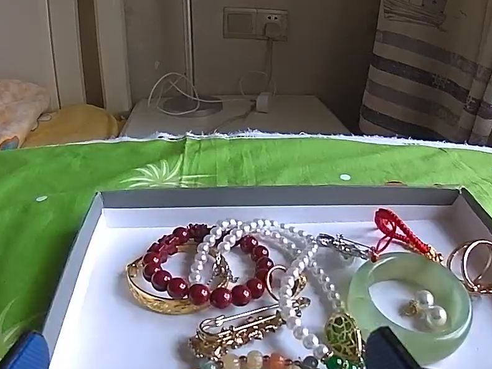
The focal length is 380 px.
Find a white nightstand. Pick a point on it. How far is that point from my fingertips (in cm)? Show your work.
Where the fingertips would meet: pixel (205, 325), depth ≈ 13.1 cm
White nightstand: pixel (289, 112), depth ≈ 91.2 cm
Ahead = object depth − fingertip depth = 91.2 − 13.1 = 78.1 cm
Right of the fingertips ≈ 20.7 cm
Down from the fingertips ≈ -31.6 cm
Distance = √(ahead² + right² + down²) = √(78.1² + 20.7² + (-31.6)²) = 86.8 cm
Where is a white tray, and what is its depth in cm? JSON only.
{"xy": [116, 354], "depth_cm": 18.9}
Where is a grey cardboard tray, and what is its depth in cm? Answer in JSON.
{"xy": [207, 205], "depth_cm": 28.2}
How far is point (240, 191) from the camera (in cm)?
27.6
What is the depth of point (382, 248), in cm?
22.8
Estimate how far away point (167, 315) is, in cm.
21.0
